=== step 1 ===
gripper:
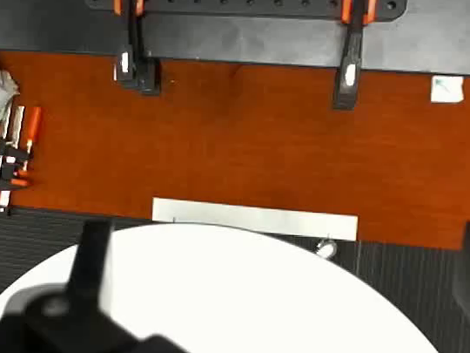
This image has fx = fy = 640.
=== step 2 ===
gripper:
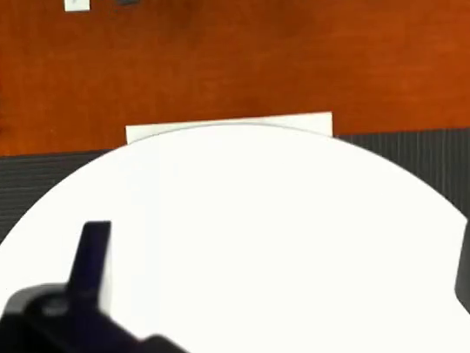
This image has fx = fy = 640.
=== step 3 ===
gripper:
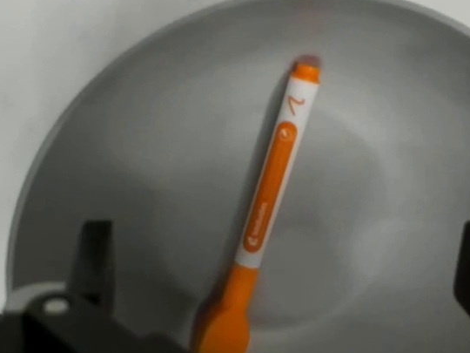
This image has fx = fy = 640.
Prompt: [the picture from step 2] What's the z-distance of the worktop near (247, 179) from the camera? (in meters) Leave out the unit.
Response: 0.64

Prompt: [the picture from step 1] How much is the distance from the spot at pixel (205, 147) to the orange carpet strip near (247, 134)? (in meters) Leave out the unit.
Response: 0.10

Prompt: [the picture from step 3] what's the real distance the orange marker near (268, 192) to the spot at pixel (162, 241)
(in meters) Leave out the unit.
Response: 0.04

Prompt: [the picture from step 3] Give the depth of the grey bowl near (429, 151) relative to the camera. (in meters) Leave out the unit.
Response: 0.24

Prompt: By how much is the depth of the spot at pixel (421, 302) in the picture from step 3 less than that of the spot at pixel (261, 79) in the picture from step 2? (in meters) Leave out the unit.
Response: 1.16

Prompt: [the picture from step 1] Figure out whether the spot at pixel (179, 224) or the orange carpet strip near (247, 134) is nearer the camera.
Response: spot at pixel (179, 224)

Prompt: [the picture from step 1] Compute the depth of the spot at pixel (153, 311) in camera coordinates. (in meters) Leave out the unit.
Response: 0.66

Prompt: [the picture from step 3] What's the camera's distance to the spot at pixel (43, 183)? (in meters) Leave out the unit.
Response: 0.17

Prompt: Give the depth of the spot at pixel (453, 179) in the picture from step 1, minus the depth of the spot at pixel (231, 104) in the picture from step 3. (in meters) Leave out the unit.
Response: 1.18

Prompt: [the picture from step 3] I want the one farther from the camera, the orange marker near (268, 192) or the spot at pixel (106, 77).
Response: orange marker near (268, 192)

